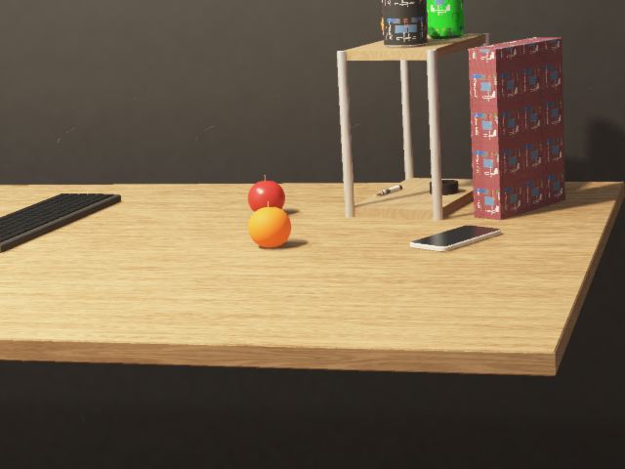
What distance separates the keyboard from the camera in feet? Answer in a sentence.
From the lens, the keyboard is about 8.8 ft away.

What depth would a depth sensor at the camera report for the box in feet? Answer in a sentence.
In camera coordinates, the box has a depth of 8.3 ft.

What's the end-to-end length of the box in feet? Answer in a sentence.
The length of the box is about 0.9 ft.

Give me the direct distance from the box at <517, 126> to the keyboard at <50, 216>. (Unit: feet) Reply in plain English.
Straight-line distance, the box at <517, 126> to the keyboard at <50, 216>: 2.7 ft.

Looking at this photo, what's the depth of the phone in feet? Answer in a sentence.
The depth of the phone is 7.7 ft.

